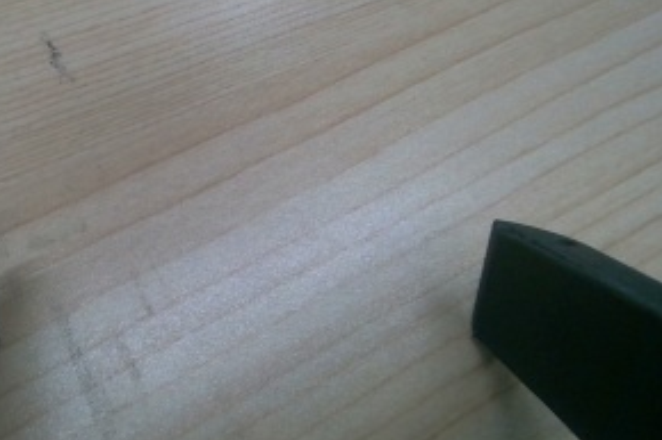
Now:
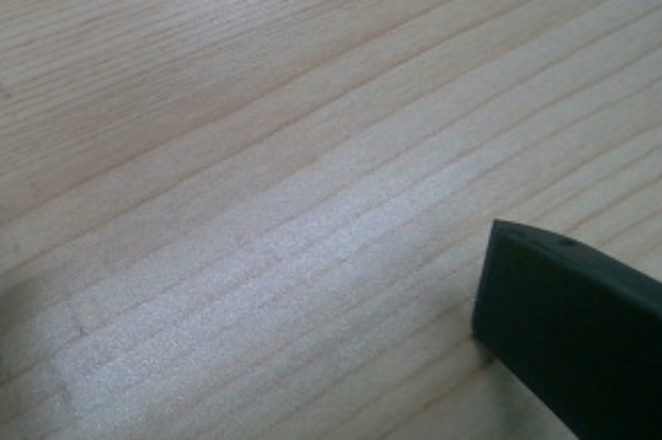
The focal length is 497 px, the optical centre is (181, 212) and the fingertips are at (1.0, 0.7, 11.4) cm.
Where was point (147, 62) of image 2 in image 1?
[209, 51]
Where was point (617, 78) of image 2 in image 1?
out of view
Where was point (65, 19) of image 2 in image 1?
[127, 6]
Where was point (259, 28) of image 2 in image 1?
[319, 21]
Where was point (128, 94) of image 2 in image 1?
[191, 82]
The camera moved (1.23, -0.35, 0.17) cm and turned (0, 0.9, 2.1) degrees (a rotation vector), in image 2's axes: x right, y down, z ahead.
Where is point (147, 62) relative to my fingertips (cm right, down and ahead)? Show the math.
In image 1: (209, 51)
Lens distortion: small
With the camera's turn undone = (209, 51) rotated by (0, -0.9, -2.1) degrees = (195, 50)
Parallax in x = 195 - 147 = 48 px
Pixels from centre = 195 - 181 = 14 px
Depth = (focal length * move right - pixels from centre * move ahead) / parallax = (497 * 1.23 - 14 * 0.17) / 48 = (611.31 - 2.38) / 48 = 608.93 / 48 = 12.7 cm
Right of the camera = (x - centre x) * depth / focal length = (147 - 181) * 12.7 / 497 = -0.9 cm
Down from the camera = (y - centre y) * depth / focal length = (62 - 212) * 12.7 / 497 = -3.8 cm
Offset = (right, down, depth) - fingertips = (-0.9, -3.8, 12.7) - (1.0, 0.7, 11.4) = (-1.9, -4.5, 1.3) cm
Is that point where the fingertips would close? no
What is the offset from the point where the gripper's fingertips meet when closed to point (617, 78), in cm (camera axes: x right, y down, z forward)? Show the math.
In image 1: out of view, so can't triangulate
Depth by eye: about 12.3 cm
Right of the camera = (x - centre x) * depth / focal length = (617 - 181) * 12.3 / 497 = 10.8 cm
Down from the camera = (y - centre y) * depth / focal length = (78 - 212) * 12.3 / 497 = -3.3 cm
Offset = (right, down, depth) - fingertips = (10.8, -3.3, 12.3) - (1.0, 0.7, 11.4) = (9.8, -4.0, 0.9) cm
Is that point where the fingertips would close? no
